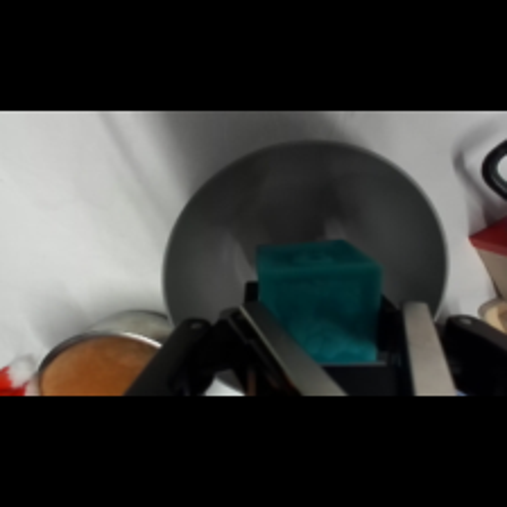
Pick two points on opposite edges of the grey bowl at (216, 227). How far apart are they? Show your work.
Physical size ≈ 15.3 cm
Edges: (170, 236), (436, 222)
Apparent size = sqrt((436 - 170)^2 + (236 - 222)^2) = 266 px
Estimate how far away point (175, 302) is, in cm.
17.4
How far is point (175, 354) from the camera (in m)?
0.092
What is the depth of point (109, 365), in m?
0.183
